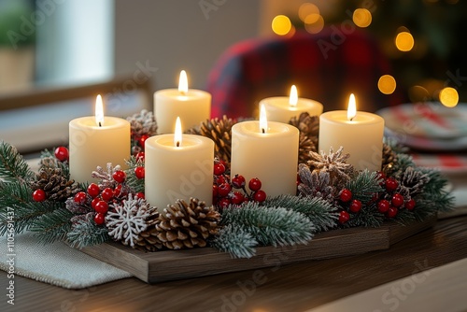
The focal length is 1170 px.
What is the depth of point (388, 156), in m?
1.394
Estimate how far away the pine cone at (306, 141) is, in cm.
140.0
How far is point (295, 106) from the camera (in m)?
1.436
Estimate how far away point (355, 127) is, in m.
1.331
